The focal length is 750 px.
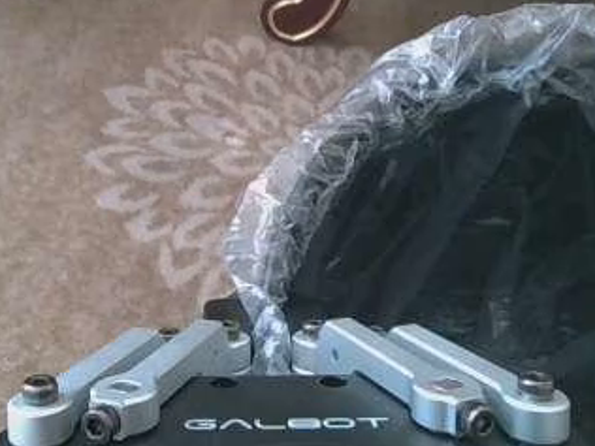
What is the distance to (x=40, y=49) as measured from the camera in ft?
2.50

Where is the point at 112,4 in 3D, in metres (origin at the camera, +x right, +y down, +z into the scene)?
(-0.221, -0.260, 0.847)

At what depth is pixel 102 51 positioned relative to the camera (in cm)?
78.5

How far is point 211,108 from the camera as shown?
0.77m

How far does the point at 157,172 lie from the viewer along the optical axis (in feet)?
2.27

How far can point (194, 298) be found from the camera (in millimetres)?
608

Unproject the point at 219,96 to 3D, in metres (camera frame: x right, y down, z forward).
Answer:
(-0.084, -0.135, 0.784)

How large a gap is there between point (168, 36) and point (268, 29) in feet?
0.41

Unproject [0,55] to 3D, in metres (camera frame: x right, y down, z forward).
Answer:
(-0.311, -0.174, 0.739)

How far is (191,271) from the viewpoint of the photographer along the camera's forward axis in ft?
2.05

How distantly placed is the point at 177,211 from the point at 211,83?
0.19 m

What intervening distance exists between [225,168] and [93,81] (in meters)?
0.17

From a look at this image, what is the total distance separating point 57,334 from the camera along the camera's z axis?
1.823 feet

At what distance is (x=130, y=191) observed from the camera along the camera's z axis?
0.67 metres

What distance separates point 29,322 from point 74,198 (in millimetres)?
131

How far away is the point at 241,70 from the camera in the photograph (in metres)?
0.82
